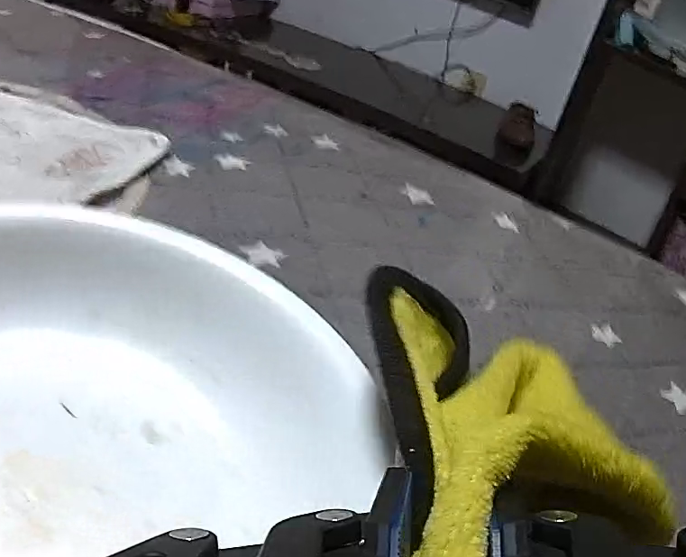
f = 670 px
When point (567,2) and point (86,1) are compared by camera distance, the farther is point (86,1).
From the lens, point (389,125) is about six feet away.
The depth of point (173,307) is one foot.
Of point (459,119) and point (186,466), the one sitting further away is point (459,119).
The Euclidean distance from point (459,119) to point (186,466) measures six feet.
